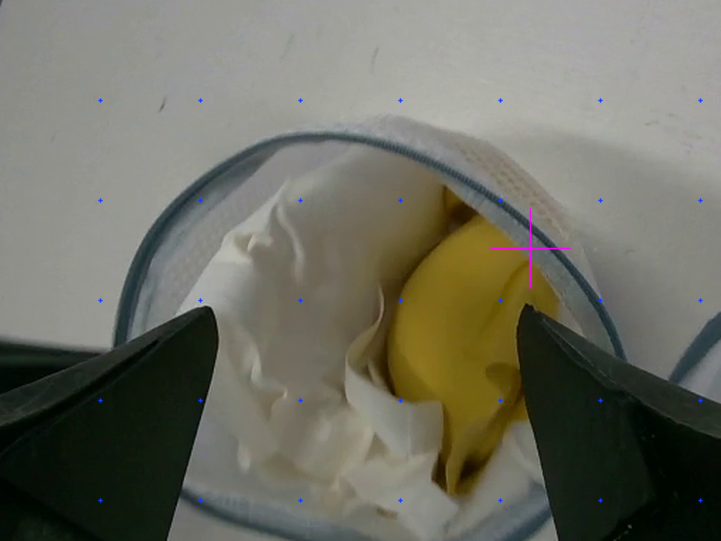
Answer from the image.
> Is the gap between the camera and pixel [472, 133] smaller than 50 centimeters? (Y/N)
Y
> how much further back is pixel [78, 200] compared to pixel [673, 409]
34.2 centimeters
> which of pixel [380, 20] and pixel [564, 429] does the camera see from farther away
pixel [380, 20]
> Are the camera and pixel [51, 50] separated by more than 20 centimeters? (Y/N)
Y
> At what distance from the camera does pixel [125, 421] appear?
10.2 centimeters
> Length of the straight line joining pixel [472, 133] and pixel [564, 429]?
22.3 centimeters
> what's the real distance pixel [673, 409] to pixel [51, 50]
51.1 centimeters
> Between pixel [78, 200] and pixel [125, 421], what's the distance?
37.1 centimeters
